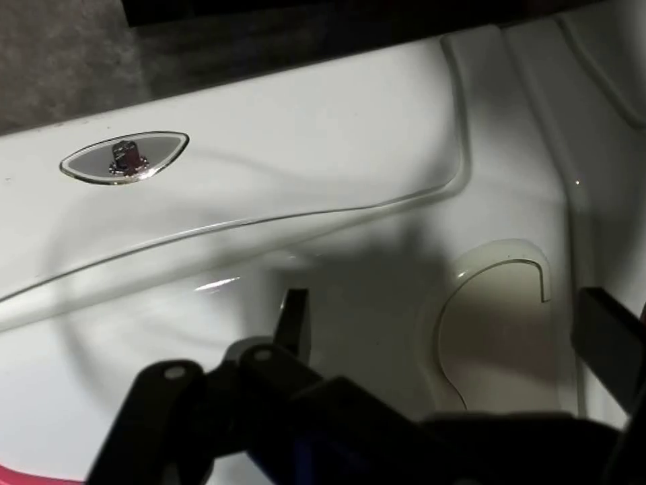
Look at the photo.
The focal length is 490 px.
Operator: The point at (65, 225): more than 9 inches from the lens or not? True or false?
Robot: True.
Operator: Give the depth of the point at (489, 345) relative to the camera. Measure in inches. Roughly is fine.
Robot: 18 inches.
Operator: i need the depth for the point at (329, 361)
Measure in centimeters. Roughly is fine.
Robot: 42 centimeters.
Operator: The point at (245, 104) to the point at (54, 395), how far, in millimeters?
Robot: 261 millimeters.
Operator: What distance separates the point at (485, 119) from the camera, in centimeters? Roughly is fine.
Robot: 40 centimeters.
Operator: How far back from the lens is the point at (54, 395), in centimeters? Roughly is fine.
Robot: 38 centimeters.
